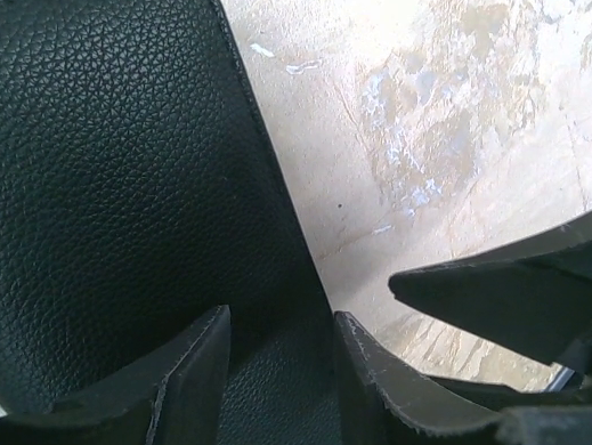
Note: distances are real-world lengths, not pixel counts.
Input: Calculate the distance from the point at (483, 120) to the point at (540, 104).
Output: ~5.7 cm
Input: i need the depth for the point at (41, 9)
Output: ~11.0 cm
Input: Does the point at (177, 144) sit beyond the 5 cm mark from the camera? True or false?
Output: true
